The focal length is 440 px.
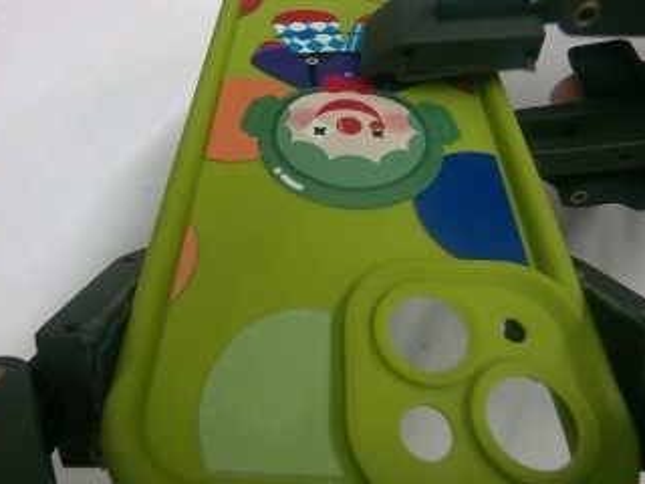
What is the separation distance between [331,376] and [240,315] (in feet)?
0.06

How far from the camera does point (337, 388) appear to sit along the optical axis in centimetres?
6.3

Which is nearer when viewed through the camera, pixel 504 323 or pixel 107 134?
pixel 504 323

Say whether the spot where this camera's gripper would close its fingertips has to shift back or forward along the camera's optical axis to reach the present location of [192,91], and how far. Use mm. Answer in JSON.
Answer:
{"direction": "forward", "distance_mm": 90}

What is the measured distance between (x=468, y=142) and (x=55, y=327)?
83 mm

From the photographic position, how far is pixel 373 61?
0.307 feet

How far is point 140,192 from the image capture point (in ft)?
0.58

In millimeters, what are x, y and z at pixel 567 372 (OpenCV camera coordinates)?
(37, 20, 68)

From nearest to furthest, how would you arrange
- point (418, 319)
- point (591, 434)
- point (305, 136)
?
point (591, 434) → point (305, 136) → point (418, 319)

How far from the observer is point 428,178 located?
8.5cm

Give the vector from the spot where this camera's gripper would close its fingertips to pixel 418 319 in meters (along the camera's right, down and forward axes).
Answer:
(0.031, 0.021, 0.050)

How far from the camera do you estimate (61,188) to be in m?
0.17

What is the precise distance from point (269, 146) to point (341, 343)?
42 millimetres

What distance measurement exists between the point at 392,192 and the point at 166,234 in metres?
0.04

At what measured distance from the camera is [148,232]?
169 millimetres

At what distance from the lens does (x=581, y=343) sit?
69 mm

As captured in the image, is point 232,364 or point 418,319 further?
point 418,319

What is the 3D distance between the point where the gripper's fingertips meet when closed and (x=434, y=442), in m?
0.07

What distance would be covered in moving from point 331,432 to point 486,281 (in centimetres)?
3.5

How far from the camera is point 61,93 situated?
0.20 meters

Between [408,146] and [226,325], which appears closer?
[226,325]

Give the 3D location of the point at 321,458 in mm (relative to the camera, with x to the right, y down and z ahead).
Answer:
(0, 29, 59)

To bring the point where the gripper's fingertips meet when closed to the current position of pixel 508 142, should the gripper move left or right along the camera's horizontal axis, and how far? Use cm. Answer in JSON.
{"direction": "right", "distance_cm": 3.3}

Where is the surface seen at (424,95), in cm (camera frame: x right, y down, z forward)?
(2.3, -3.3, 9.9)

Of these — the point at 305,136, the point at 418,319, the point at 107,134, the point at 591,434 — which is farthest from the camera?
the point at 107,134

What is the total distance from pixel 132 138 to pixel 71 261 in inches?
2.39

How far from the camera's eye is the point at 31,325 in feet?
0.49
